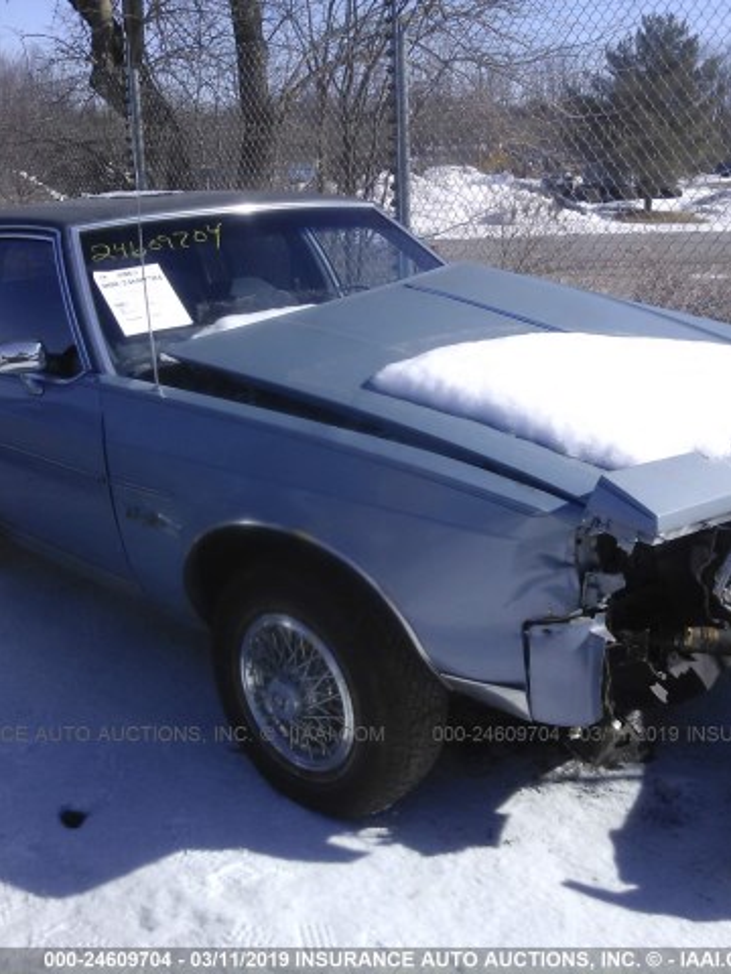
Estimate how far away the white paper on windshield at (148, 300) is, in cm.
368.2
